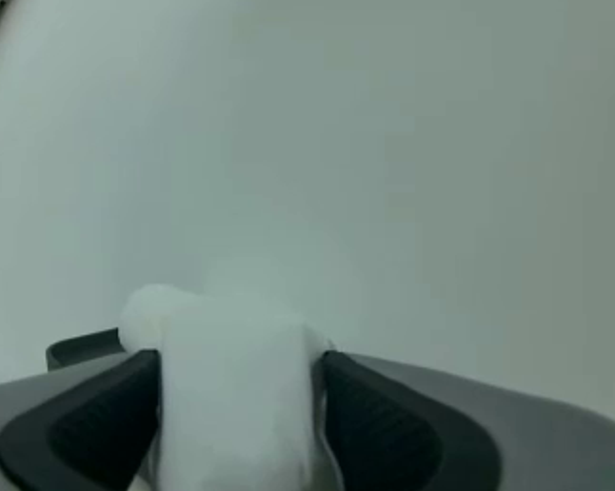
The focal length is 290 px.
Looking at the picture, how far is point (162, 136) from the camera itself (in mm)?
194

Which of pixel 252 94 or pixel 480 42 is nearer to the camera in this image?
pixel 480 42

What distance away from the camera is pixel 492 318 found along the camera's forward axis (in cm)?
12.5

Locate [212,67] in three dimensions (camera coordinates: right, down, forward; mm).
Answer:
(-64, -129, 176)

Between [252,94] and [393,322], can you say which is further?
[252,94]

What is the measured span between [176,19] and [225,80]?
0.105 meters

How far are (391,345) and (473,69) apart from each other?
0.454 feet

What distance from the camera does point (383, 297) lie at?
142 millimetres

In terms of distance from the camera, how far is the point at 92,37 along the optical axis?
251mm

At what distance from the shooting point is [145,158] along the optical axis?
202mm

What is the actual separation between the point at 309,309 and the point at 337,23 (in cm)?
16.4

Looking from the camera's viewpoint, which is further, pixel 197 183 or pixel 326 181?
pixel 197 183

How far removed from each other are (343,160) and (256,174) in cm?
5.2

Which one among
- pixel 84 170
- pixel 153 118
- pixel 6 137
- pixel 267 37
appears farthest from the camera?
pixel 6 137

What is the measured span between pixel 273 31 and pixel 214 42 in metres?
0.052

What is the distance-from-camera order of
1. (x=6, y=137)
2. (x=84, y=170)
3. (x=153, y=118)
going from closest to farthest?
(x=153, y=118) → (x=84, y=170) → (x=6, y=137)

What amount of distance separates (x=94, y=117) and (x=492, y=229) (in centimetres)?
35.6

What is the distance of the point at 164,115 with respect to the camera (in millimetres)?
193

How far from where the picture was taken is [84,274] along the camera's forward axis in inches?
9.39

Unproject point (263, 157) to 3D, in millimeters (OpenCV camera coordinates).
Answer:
(-25, -52, 163)

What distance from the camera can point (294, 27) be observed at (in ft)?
0.502

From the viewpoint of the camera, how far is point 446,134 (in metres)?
0.129

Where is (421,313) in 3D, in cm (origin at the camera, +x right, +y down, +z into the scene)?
(5.4, 3.2, 13.6)
